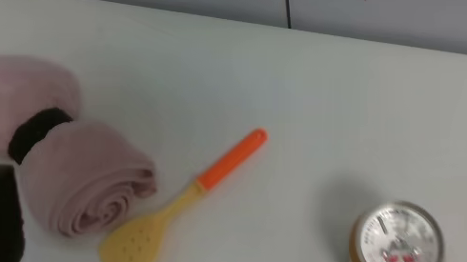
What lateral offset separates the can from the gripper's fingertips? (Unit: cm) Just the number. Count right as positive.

+10.9

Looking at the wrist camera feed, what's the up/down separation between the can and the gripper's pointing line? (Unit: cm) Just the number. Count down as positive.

+19.7

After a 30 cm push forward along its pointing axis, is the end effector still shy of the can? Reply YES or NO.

NO

